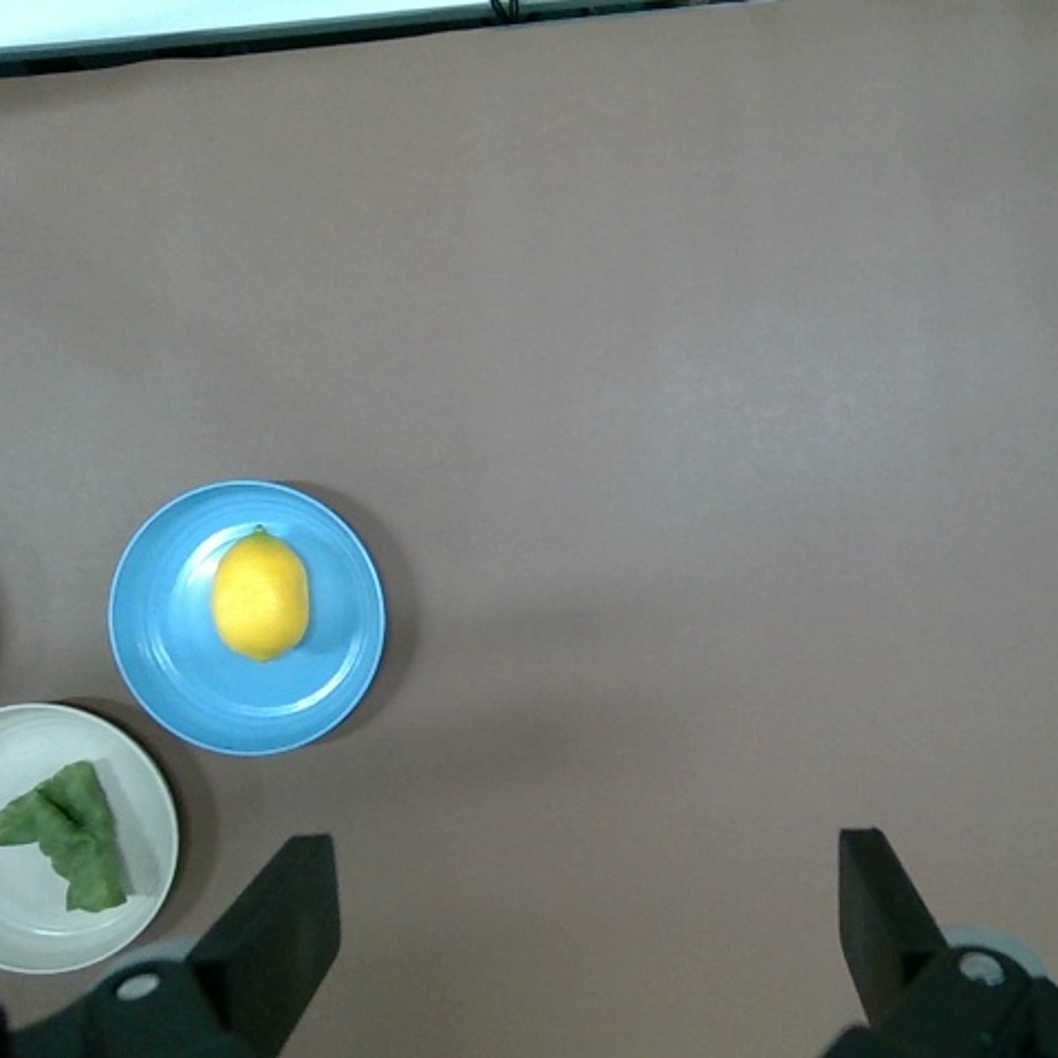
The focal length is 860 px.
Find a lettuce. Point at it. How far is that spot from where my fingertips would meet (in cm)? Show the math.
Where the fingertips would meet: pixel (590, 843), depth ≈ 16.4 cm
Lettuce: pixel (69, 834), depth ≈ 61.0 cm
Ahead = object depth - fingertip depth = 61.0 - 16.4 = 44.6 cm
Right of the fingertips ≈ -40.6 cm
Down from the fingertips ≈ 15.8 cm
Distance = sqrt(ahead^2 + right^2 + down^2) = sqrt(44.6^2 + (-40.6)^2 + 15.8^2) = 62.3 cm
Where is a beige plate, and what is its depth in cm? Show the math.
Position in the image: (1, 902)
Edge pixels: (58, 706), (58, 973)
Size in the image = 973 - 706 = 267 px
Actual size ≈ 19.2 cm
Distance = focal length * actual size / size in the image = 860 * 19.2 / 267 = 61.8 cm
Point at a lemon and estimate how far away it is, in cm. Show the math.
Position in the image: (263, 596)
Edge pixels: (261, 532), (261, 660)
Size in the image = 660 - 532 = 128 px
Actual size ≈ 8.8 cm
Distance = focal length * actual size / size in the image = 860 * 8.8 / 128 = 59.1 cm
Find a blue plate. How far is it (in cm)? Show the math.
Position in the image: (344, 664)
Edge pixels: (109, 618), (386, 618)
Size in the image = 386 - 109 = 277 px
Actual size ≈ 19.7 cm
Distance = focal length * actual size / size in the image = 860 * 19.7 / 277 = 61.2 cm
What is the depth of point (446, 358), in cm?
62.3
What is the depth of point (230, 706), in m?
0.620
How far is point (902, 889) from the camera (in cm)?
12.6
